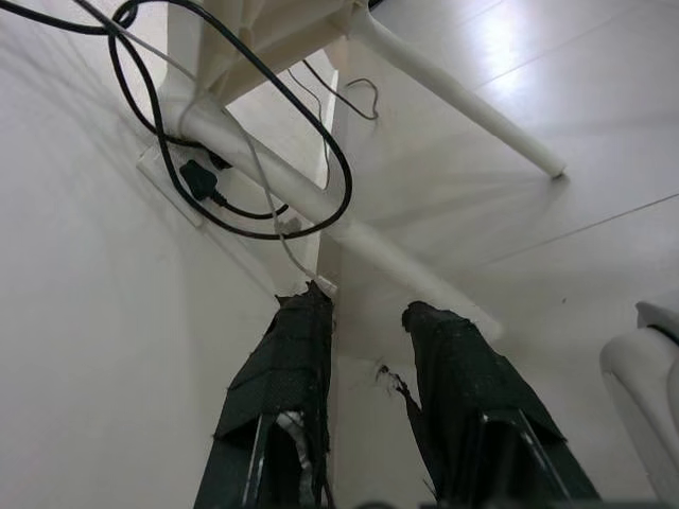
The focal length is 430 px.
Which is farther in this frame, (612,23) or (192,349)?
(612,23)

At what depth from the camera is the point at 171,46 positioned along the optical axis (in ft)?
1.21

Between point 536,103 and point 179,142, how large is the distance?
0.67 metres

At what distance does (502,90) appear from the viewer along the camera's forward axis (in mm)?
905

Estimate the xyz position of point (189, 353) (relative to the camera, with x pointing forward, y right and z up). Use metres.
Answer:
(0.375, -0.132, -0.082)

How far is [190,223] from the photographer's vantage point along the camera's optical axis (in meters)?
0.44

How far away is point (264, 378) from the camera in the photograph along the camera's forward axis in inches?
2.72

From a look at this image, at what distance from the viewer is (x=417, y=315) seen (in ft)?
0.32

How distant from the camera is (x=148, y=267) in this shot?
1.224 ft

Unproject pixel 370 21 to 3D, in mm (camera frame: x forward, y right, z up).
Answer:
(548, 35, 300)

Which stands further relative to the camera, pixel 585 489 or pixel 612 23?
pixel 612 23

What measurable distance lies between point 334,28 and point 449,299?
371mm

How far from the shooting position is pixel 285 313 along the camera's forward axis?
0.285 ft

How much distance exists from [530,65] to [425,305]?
1006 millimetres

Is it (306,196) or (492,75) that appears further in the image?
(492,75)

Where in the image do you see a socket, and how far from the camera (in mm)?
[166, 181], 428 mm

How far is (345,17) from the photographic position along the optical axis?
537 millimetres

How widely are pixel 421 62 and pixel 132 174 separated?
0.39 metres
